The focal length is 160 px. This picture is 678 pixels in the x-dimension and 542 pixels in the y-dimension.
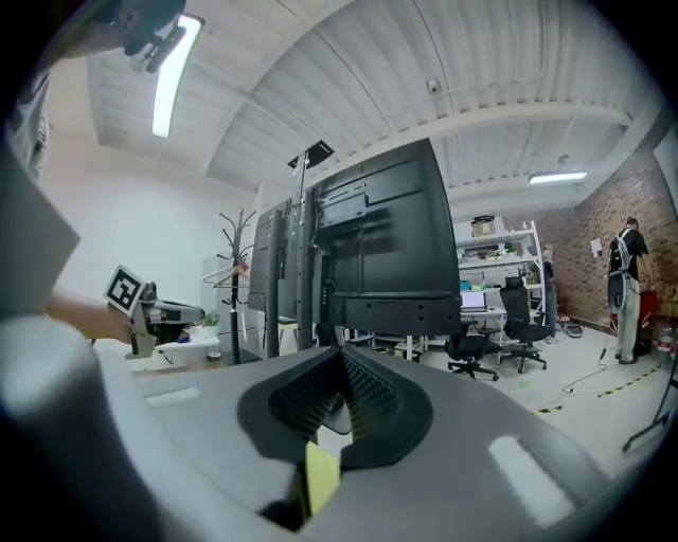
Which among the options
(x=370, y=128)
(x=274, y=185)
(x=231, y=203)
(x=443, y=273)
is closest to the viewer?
(x=443, y=273)

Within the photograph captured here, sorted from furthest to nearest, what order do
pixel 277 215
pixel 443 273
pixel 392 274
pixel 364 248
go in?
pixel 277 215 → pixel 364 248 → pixel 392 274 → pixel 443 273

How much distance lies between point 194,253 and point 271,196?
148.5 cm

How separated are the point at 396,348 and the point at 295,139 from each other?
10.309 feet

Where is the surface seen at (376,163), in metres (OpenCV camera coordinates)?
(0.148, -0.430, 0.571)

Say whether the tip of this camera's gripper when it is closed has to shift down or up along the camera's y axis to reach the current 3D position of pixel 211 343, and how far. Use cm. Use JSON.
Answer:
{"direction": "down", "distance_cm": 43.4}

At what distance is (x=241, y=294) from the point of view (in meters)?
1.454

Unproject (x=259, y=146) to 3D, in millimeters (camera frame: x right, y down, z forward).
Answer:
(-1058, -1610, 1659)

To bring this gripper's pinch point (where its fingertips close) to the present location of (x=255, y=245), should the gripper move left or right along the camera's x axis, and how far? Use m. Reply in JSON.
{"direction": "left", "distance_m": 0.595}

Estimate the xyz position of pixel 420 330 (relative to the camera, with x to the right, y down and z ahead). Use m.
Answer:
(0.217, 0.166, 0.392)

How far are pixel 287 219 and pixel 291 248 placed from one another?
156 mm

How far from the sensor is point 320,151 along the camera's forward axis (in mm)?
696

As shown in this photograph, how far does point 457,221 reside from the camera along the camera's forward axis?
2800 mm

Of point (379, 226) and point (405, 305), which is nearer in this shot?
point (405, 305)

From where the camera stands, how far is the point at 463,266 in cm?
221.1

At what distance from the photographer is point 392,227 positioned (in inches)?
19.53

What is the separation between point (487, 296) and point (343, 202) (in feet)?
13.062

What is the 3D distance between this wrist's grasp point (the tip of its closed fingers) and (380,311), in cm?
38.0

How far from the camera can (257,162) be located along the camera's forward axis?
193.9 centimetres

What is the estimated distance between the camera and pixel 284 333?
2058mm

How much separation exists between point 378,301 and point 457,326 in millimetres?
232

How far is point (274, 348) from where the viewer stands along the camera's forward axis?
1.987 feet

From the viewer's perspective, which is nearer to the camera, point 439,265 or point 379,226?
point 439,265

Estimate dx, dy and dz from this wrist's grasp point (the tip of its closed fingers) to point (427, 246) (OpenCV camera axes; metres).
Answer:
(0.262, -0.121, 0.325)

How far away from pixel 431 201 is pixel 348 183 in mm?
353

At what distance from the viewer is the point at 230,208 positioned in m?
2.098

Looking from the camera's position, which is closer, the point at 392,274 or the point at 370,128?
the point at 392,274
